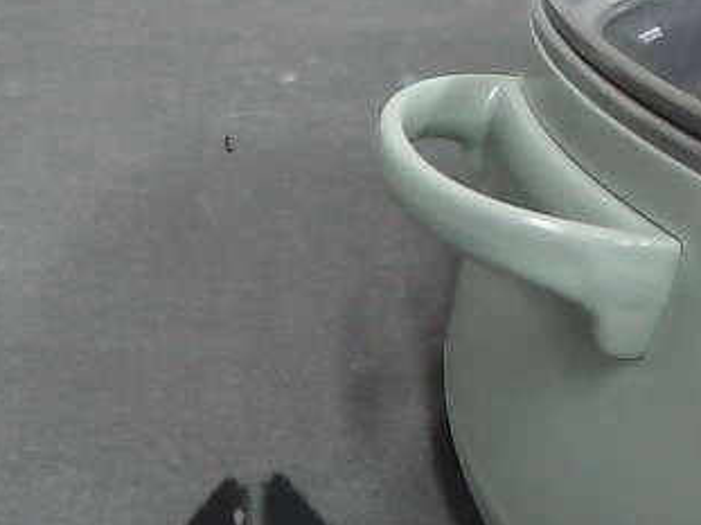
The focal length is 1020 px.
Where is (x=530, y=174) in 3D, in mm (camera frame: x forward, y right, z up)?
(210, 36, 18)

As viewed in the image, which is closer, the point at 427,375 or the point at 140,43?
the point at 427,375

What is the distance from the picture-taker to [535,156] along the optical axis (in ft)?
0.686

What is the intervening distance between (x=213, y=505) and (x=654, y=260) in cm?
9.5

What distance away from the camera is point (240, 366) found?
0.337 meters

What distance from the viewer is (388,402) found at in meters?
0.329

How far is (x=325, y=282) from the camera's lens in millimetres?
384

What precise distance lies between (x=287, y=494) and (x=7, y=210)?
1.055 ft

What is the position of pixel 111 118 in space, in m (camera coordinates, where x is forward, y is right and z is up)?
(0.491, -0.116, 0.070)

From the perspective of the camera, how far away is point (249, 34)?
60.0 cm

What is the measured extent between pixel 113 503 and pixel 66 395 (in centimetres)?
5.0

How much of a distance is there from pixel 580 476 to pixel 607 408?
2.0 centimetres

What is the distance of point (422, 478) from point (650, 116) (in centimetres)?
15.1

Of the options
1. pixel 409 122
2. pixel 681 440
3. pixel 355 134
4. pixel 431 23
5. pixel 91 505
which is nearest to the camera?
pixel 681 440

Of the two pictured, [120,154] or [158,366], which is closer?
[158,366]

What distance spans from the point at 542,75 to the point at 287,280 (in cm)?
18.2

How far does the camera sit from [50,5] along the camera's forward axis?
2.033ft

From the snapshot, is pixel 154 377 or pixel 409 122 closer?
pixel 409 122

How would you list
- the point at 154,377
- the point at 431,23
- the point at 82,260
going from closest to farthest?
1. the point at 154,377
2. the point at 82,260
3. the point at 431,23

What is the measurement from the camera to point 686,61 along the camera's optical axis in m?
0.305

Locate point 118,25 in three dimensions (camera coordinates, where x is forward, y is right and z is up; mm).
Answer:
(596, -137, 140)

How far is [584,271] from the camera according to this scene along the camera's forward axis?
0.586 ft

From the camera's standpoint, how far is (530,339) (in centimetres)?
22.1
